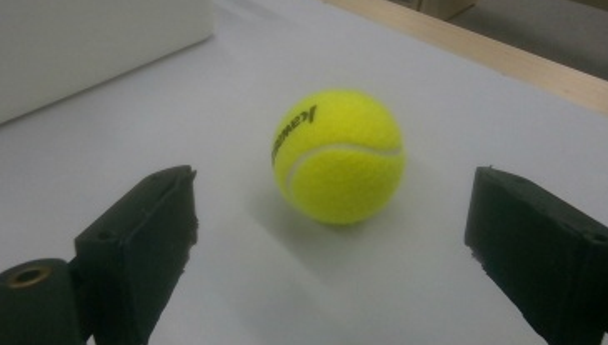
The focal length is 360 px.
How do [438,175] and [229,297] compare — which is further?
[438,175]

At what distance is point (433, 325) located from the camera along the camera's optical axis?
0.539ft

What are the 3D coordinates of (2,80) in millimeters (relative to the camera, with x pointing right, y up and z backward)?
(-195, 59, -228)

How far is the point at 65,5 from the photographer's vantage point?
229 mm

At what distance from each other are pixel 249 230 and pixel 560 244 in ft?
0.489

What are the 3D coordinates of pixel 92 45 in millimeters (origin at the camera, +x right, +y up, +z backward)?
(-153, 92, -255)

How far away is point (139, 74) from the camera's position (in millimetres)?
291

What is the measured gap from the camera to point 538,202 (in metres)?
0.077

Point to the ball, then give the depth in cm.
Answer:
(338, 155), 15.4 cm

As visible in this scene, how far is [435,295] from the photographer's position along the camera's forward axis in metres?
0.173

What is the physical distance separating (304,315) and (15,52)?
0.239 meters

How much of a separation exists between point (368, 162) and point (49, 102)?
9.47 inches

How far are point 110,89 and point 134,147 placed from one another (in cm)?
7.5

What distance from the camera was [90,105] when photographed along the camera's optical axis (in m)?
0.264

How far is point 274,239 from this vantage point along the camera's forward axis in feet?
0.629

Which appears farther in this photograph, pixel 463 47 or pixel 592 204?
pixel 463 47

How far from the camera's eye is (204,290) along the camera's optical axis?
17.2 cm

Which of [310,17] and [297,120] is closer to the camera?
[297,120]
